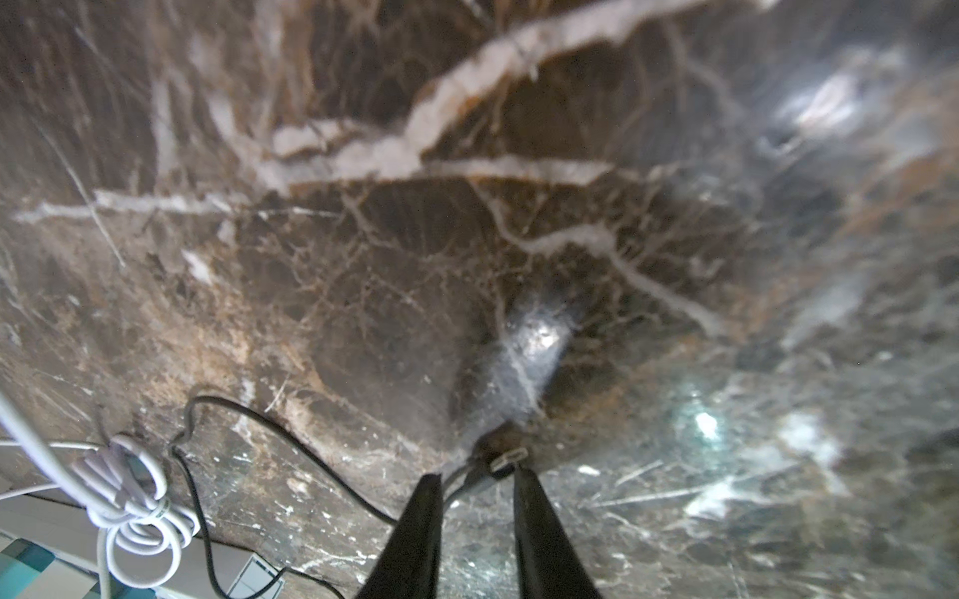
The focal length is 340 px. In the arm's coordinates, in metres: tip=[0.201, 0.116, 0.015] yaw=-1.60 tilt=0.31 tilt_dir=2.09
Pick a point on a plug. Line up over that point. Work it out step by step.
Plug: at (509, 457)
Where the gripper would land: (484, 470)
Gap right in the image ≈ 0.007 m
Gap up in the image ≈ 0.006 m
Image right, in the arm's axes = (cos(yaw), sin(yaw)) = (cos(-1.60), sin(-1.60)) = (-0.029, -1.000)
Image up, in the arm's axes = (-sin(yaw), cos(yaw)) = (1.000, -0.029)
Move = gap right · image right + gap up · image up = 0.007 · (-0.029, -1.000) + 0.006 · (1.000, -0.029) = (0.006, -0.007) m
Goal = tip + move = (0.201, 0.116) + (0.006, -0.007) = (0.207, 0.109) m
Length of the move = √(0.006² + (-0.007)²) = 0.009 m
Lined up to begin with (within 0.02 m)? 0.009 < 0.02, so yes
